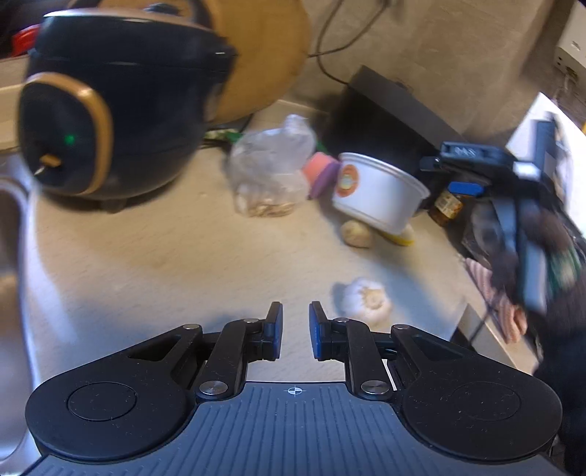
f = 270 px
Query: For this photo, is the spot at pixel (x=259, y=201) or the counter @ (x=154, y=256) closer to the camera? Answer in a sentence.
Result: Of the spot at pixel (x=259, y=201) and the counter @ (x=154, y=256), the one in front from the camera's view is the counter @ (x=154, y=256).
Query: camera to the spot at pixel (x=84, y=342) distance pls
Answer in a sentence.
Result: The distance between the lens and the spot at pixel (x=84, y=342) is 14.3 centimetres.
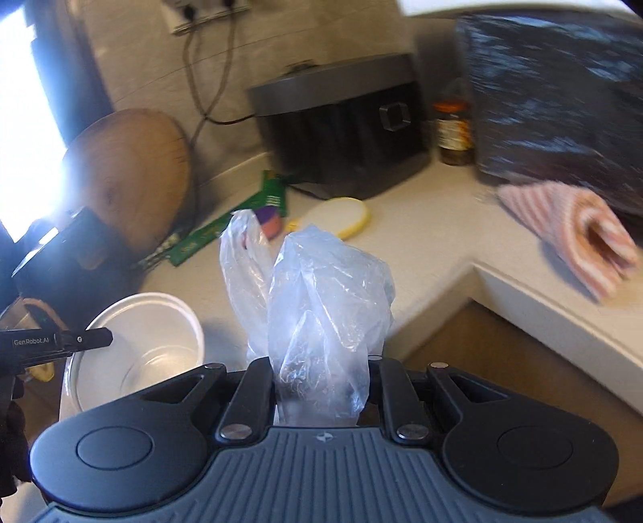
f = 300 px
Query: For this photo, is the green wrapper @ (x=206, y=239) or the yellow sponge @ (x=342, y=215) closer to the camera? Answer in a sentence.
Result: Of the green wrapper @ (x=206, y=239) and the yellow sponge @ (x=342, y=215), the one in front from the camera's view is the yellow sponge.
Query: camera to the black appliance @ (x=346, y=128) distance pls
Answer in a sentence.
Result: The distance between the lens and the black appliance @ (x=346, y=128) is 39.6 centimetres.
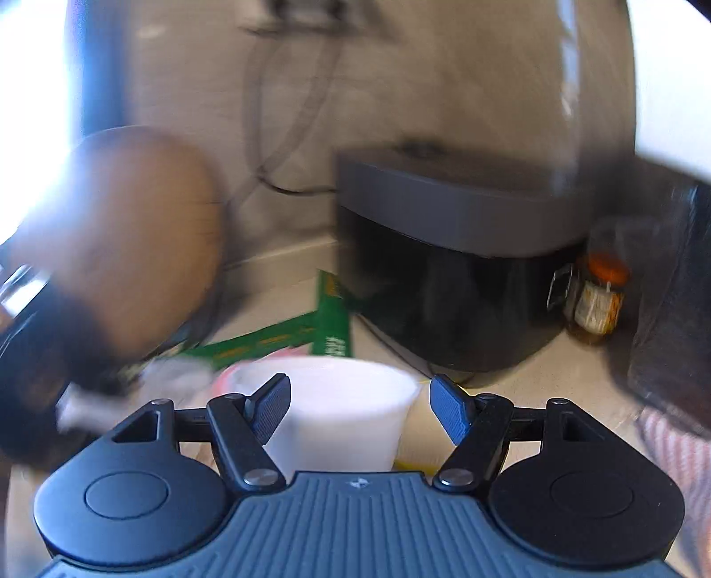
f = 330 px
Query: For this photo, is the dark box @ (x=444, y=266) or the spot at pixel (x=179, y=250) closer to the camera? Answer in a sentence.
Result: Of the dark box @ (x=444, y=266) and the spot at pixel (x=179, y=250), the one in front from the camera's view is the dark box @ (x=444, y=266).
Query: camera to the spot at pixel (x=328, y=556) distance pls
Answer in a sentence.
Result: The distance between the lens and the spot at pixel (x=328, y=556) is 3.9 centimetres.
